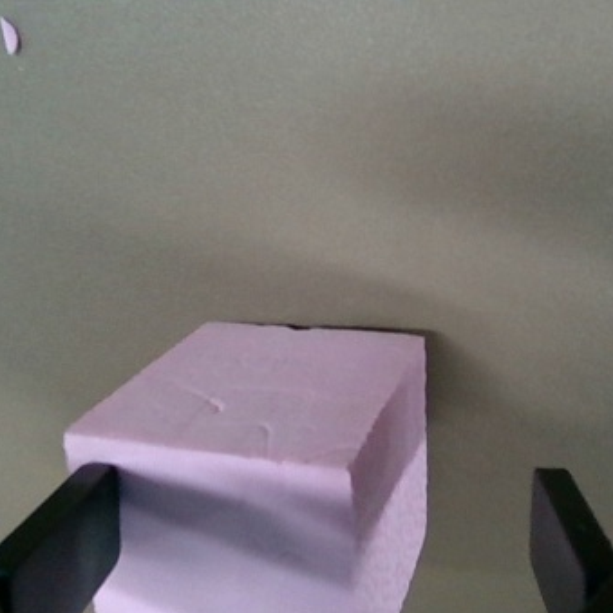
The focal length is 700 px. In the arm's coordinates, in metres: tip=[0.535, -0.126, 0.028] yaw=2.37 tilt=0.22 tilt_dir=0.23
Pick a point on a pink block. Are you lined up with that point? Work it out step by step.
Pink block: at (263, 427)
Where the gripper would land: (326, 502)
Error right in the image ≈ -0.010 m
Error up in the image ≈ 0.028 m
Image right, in the arm's axes = (cos(yaw), sin(yaw)) = (cos(2.37), sin(2.37)) = (-0.717, 0.697)
Image up, in the arm's axes = (-sin(yaw), cos(yaw)) = (-0.697, -0.717)
Move = error right × image right + error up × image up = -0.010 × (-0.717, 0.697) + 0.028 × (-0.697, -0.717) = (-0.012, -0.027) m
Target = tip + move = (0.535, -0.126) + (-0.012, -0.027) = (0.523, -0.153) m
Length of the move = √((-0.012)² + (-0.027)²) = 0.030 m
Lined up (within 0.02 m)? 0.030 ≥ 0.02, so no
